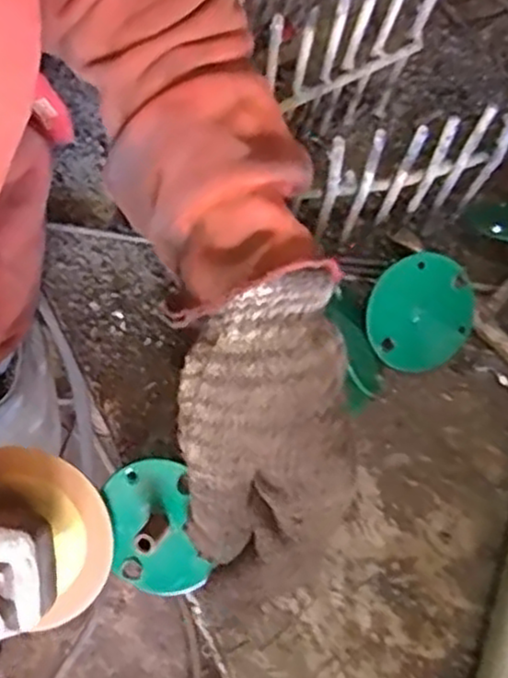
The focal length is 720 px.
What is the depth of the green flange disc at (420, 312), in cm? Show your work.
Opposite edges: (420, 251), (420, 372)
True size ≈ 7.1 cm
Size in the image = 372 − 251 = 121 px
Distance from the camera = focal length × true size / size in the image = 720 × 7.1 / 121 = 42.2 cm
